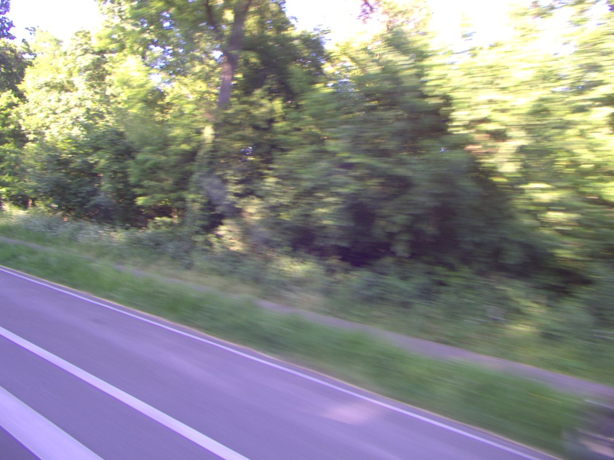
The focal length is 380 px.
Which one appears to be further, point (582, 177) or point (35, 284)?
point (582, 177)

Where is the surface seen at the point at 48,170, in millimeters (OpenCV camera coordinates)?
(-11262, -2508, 16500)

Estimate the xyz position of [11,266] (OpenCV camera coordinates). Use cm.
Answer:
(-720, 85, 915)

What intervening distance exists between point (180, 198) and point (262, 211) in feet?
13.8

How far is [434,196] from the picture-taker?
24.9 ft

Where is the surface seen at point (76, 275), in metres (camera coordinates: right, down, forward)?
(-5.01, 0.95, 8.19)

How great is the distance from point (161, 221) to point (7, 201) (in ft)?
42.3

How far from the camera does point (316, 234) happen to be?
10.8 meters

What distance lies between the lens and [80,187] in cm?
1695

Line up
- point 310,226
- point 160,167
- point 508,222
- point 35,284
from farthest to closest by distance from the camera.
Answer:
point 160,167 → point 310,226 → point 508,222 → point 35,284

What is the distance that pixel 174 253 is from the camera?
13030mm

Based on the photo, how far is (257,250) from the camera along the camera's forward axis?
12.1m

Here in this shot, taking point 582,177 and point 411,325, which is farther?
point 582,177

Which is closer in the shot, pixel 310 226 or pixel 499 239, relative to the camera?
pixel 499 239

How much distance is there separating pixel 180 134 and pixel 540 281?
11.7 metres

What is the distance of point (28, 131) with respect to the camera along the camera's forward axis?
3139cm

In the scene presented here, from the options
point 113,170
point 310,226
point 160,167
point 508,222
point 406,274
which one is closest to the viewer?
point 508,222

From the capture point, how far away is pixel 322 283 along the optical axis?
9.54 m

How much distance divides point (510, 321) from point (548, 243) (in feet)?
8.39

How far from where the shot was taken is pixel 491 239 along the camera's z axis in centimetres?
831

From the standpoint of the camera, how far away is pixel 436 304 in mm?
8419

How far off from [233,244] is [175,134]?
5.28 m

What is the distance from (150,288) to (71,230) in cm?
1120
